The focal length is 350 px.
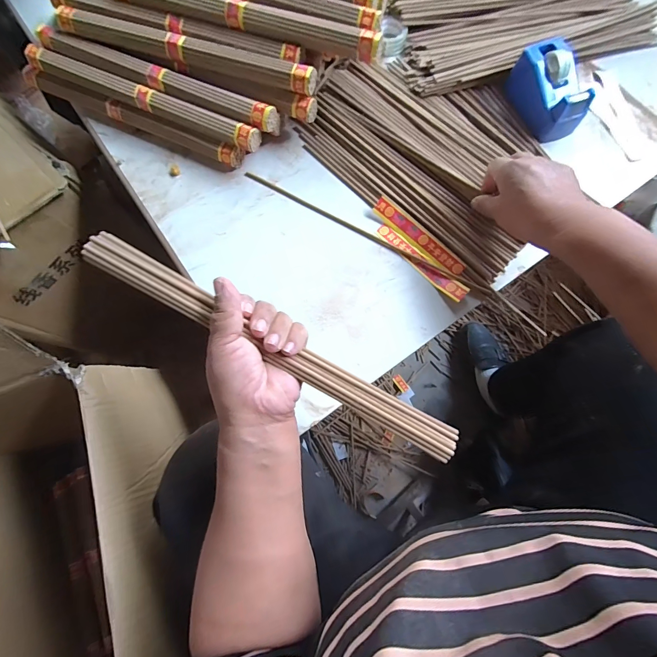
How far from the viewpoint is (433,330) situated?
0.375 metres

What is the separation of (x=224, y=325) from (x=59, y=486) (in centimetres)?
65.1

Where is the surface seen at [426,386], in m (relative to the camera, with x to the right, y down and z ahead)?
(0.221, 0.130, 0.785)

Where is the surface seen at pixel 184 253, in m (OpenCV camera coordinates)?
(-0.166, -0.087, 0.402)

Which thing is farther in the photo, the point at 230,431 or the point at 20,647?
the point at 20,647

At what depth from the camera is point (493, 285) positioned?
0.382m

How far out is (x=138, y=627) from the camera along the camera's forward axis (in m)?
0.340

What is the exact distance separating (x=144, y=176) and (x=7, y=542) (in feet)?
1.996

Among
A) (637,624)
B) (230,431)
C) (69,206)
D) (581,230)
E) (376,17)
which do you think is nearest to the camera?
(637,624)

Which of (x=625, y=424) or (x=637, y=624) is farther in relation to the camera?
(x=625, y=424)

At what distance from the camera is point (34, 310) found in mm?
583

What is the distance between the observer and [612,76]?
1.471 feet

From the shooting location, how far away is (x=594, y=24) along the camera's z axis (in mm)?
463

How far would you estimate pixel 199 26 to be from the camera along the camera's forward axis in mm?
394

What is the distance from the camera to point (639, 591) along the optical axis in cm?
16.4

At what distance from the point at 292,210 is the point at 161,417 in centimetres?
31.2

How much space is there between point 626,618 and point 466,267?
302mm

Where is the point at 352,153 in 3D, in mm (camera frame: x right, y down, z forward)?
(29, -216, 430)

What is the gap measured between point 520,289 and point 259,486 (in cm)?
79.6

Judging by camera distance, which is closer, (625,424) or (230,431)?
(230,431)

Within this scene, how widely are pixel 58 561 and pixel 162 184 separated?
0.666 m

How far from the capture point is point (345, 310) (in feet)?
1.261

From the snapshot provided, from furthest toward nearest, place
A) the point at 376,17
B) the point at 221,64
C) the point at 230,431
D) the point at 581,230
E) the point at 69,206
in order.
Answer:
1. the point at 69,206
2. the point at 221,64
3. the point at 376,17
4. the point at 581,230
5. the point at 230,431
